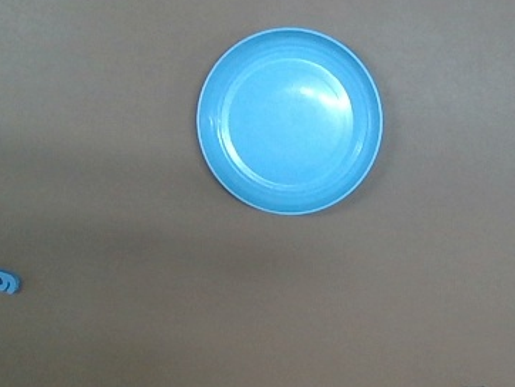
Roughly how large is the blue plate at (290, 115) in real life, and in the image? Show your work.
Actual span ≈ 19.6 cm
Edge pixels: (289, 29), (289, 214)
Span in the image = 214 - 29 = 185 px
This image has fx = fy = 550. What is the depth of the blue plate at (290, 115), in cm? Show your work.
Distance = focal length * actual span / span in the image = 550 * 19.6 / 185 = 58.3 cm
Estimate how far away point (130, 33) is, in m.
0.592
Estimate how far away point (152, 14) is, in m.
0.589
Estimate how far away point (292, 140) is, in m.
0.605
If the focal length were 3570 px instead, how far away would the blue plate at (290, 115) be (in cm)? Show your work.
Distance = focal length * actual span / span in the image = 3570 * 19.6 / 185 = 378.2 cm
